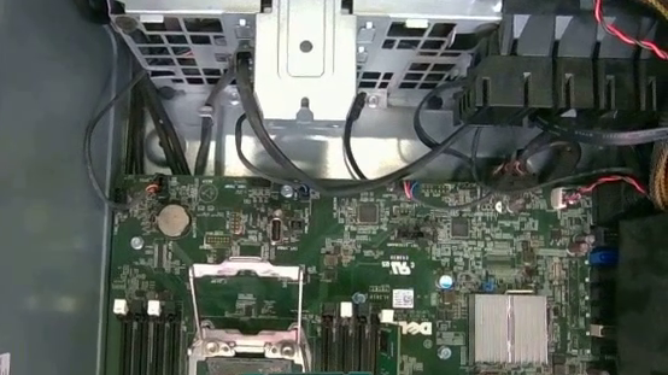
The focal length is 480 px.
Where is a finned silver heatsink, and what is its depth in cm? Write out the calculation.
Pixel: (508, 323)
Opposite edges: (470, 329), (548, 329)
Apparent size = 548 - 470 = 78 px
True size ≈ 4.7 cm
Distance from the camera = focal length * true size / apparent size = 480 * 4.7 / 78 = 28.9 cm
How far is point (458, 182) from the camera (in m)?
0.312
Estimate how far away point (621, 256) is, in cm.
27.0
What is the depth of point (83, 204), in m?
0.268
